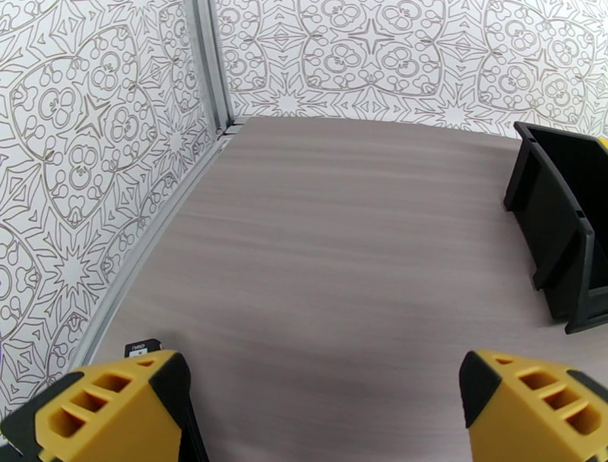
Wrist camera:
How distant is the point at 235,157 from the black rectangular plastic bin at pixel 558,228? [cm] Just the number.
33.0
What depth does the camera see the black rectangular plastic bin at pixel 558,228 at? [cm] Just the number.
17.4
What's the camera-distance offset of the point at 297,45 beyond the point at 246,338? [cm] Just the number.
18.7
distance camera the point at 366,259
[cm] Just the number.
23.9
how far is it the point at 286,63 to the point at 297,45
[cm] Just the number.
3.2
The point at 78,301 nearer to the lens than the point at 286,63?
Yes.
